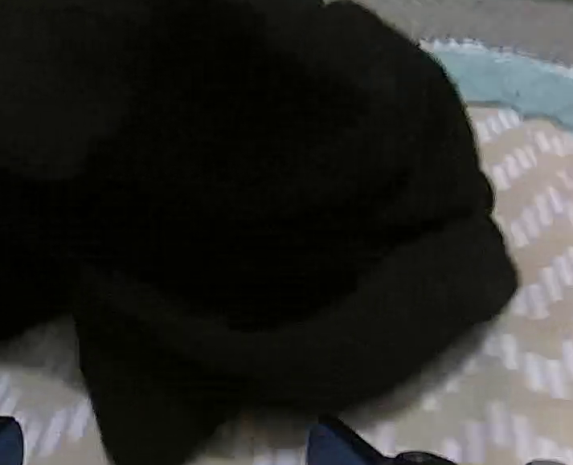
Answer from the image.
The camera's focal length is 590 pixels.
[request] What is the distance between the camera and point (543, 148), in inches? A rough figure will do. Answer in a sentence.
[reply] The camera is separated from point (543, 148) by 9 inches.
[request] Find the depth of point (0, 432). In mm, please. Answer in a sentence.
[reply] In camera coordinates, point (0, 432) has a depth of 102 millimeters.
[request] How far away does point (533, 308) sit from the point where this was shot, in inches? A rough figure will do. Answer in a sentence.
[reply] Point (533, 308) has a depth from the camera of 7 inches.
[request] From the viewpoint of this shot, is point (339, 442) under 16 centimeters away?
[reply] yes
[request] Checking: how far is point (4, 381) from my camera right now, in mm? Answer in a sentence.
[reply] From where the picture was taken, point (4, 381) is about 162 millimeters away.
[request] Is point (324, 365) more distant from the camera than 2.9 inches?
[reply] yes
